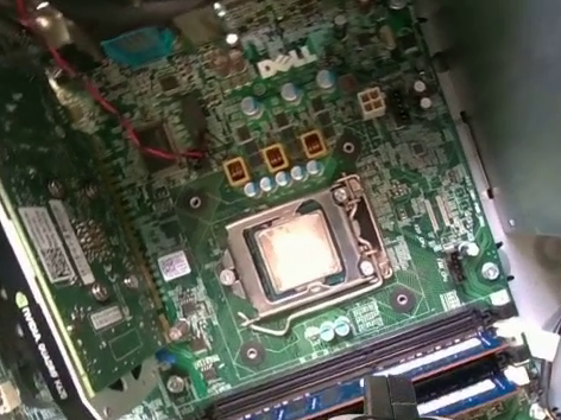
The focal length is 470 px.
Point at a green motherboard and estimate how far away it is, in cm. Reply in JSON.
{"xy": [272, 214], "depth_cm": 21.4}
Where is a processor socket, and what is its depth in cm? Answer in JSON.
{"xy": [304, 255], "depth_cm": 21.4}
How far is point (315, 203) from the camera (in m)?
0.213
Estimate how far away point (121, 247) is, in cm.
19.8
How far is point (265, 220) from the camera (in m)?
0.214
